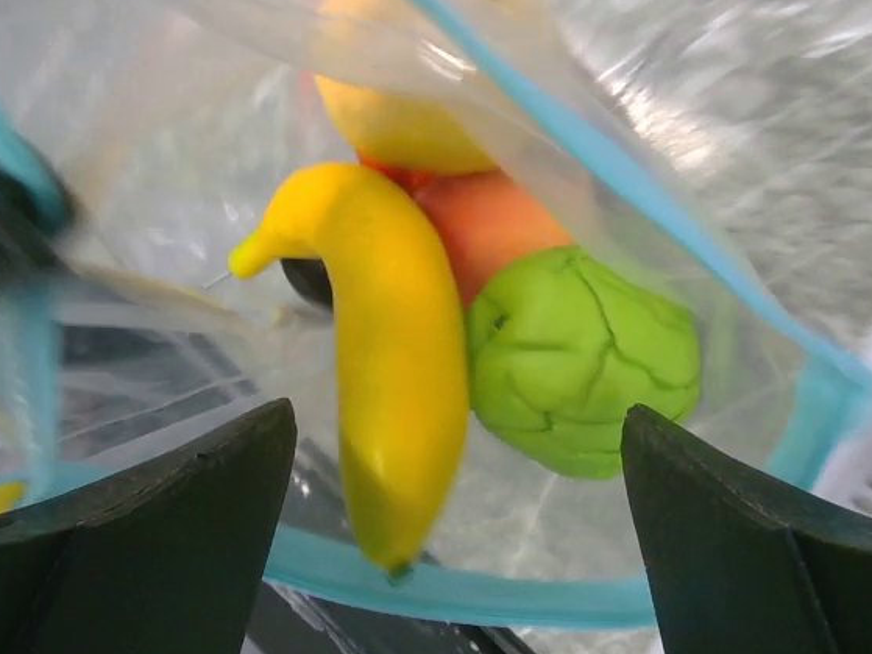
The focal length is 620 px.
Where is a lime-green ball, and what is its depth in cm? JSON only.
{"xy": [573, 344], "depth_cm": 16.1}
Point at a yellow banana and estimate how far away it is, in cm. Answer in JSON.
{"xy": [347, 216], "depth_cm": 17.7}
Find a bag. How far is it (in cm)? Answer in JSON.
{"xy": [177, 91], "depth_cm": 38.5}
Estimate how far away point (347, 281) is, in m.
0.167
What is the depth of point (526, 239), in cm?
18.5
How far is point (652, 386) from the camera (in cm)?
16.6
